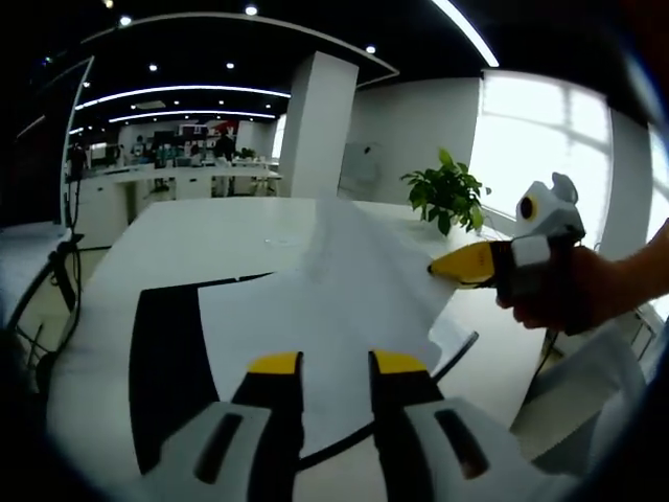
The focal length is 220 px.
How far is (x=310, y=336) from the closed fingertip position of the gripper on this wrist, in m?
0.166

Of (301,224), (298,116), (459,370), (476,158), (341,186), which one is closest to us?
(459,370)

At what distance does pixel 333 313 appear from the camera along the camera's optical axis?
1.031 feet

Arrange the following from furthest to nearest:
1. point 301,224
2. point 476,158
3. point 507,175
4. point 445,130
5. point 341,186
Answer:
point 341,186
point 445,130
point 476,158
point 507,175
point 301,224

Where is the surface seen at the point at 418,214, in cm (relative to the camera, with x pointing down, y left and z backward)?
(-22.6, -51.9, -131.5)

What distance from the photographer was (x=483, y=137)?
1.913m

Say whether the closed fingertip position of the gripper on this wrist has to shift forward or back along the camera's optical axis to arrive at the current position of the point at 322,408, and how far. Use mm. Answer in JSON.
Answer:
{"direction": "forward", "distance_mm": 60}

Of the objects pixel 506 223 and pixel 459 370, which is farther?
pixel 506 223

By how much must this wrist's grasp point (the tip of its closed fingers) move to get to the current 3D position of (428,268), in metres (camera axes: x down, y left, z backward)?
(-0.045, -0.069, -0.048)

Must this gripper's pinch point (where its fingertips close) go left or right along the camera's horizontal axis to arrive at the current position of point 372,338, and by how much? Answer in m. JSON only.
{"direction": "right", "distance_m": 0.044}

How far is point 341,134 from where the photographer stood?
111.85 inches

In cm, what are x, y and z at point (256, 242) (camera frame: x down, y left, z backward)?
(-2.1, 20.0, -52.6)

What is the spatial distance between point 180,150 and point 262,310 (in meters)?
5.529

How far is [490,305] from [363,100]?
4.206m

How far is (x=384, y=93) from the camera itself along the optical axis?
3.025m

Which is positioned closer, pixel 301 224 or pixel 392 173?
pixel 301 224

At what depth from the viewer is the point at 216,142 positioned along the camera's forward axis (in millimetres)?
3550

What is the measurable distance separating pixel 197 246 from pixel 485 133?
2.874 m

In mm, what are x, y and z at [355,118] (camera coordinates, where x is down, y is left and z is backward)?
(-2470, -361, -3590)

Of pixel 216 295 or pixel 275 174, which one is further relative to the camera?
pixel 275 174

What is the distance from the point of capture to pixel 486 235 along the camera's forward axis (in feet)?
3.890

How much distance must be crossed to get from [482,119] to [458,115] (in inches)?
13.79

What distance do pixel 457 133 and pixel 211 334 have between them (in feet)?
9.893

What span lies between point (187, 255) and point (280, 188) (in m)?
2.826

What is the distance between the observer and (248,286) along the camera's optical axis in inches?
13.67

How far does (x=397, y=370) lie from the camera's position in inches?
3.48

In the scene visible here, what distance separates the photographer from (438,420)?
0.160ft
